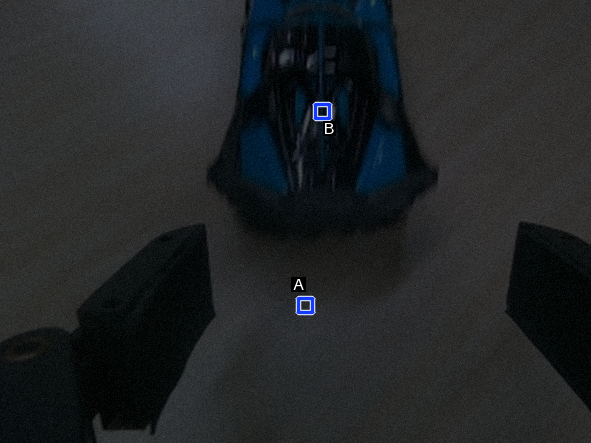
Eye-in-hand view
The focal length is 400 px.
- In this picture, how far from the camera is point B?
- 136 millimetres
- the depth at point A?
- 137 millimetres
